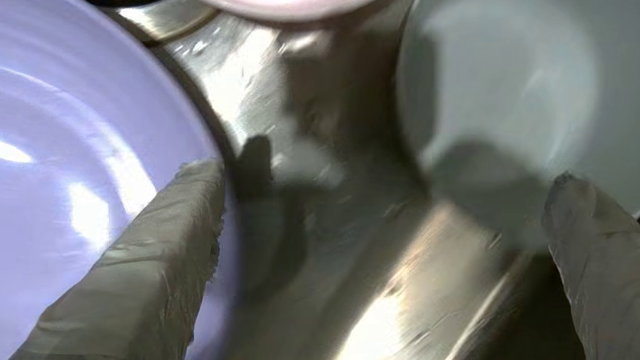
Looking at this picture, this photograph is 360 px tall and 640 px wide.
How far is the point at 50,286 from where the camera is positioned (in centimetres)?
18.7

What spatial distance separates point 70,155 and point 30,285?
0.05m

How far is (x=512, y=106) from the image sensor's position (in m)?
0.21

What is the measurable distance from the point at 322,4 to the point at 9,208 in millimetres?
143

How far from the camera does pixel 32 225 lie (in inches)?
7.11

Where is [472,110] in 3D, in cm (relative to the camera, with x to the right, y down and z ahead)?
(6.7, -3.0, 20.4)

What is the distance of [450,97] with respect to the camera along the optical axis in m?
0.20

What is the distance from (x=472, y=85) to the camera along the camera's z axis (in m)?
0.20

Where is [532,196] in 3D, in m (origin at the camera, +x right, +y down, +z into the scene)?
(0.100, 0.008, 0.212)

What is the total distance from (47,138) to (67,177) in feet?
0.05

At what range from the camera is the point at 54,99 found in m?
0.18

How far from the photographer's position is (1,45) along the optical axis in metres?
0.17

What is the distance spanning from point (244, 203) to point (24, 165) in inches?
3.30

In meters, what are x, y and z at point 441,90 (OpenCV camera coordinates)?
(0.053, -0.039, 0.201)

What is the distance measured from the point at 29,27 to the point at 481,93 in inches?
6.86

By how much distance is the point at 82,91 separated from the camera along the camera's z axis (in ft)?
0.57

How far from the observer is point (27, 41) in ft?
0.55
